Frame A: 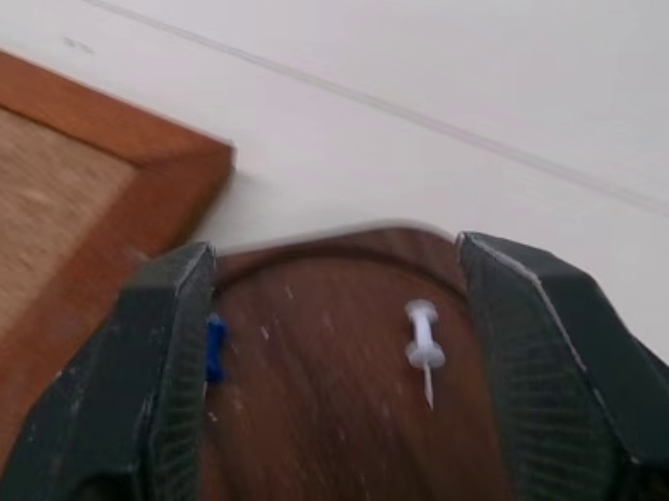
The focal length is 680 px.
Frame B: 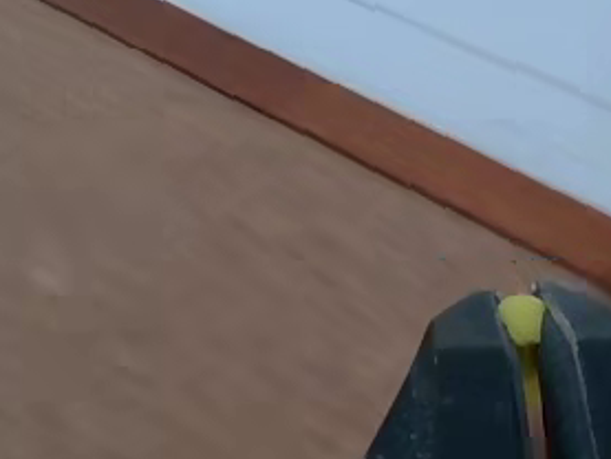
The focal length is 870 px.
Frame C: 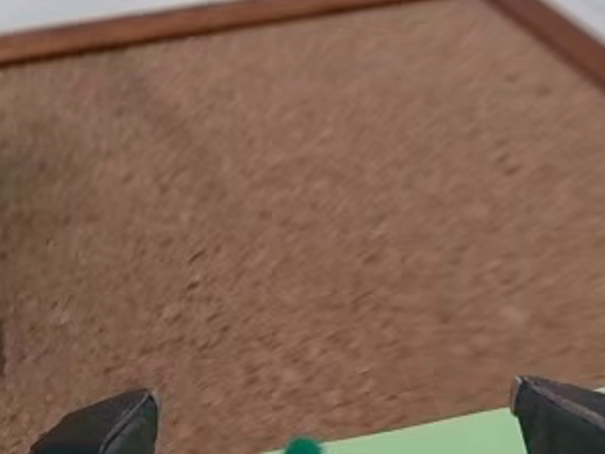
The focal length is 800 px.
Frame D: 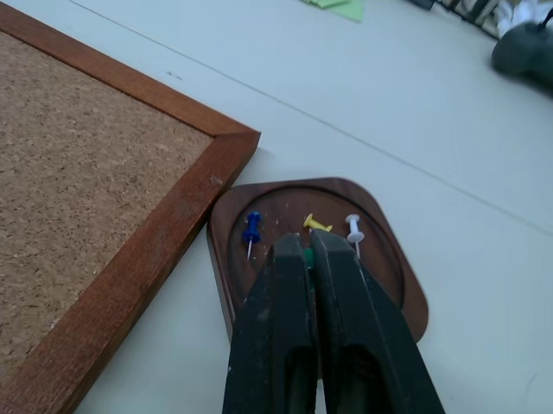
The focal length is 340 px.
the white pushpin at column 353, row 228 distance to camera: 6.6 inches
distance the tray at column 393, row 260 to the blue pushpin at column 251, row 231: 2.8 inches
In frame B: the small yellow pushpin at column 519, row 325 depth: 3.4 inches
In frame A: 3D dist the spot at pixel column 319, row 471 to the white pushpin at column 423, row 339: 1.6 inches
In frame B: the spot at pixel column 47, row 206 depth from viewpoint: 7.7 inches
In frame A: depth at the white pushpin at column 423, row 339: 6.8 inches
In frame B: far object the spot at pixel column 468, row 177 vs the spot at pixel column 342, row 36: the spot at pixel column 342, row 36
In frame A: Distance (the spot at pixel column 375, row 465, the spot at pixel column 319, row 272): 2.0 inches
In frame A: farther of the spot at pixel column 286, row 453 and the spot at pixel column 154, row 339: the spot at pixel column 286, row 453
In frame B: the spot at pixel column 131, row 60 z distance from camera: 9.0 inches
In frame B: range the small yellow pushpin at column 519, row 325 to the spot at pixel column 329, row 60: 6.9 inches
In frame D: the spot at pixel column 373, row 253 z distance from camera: 6.5 inches
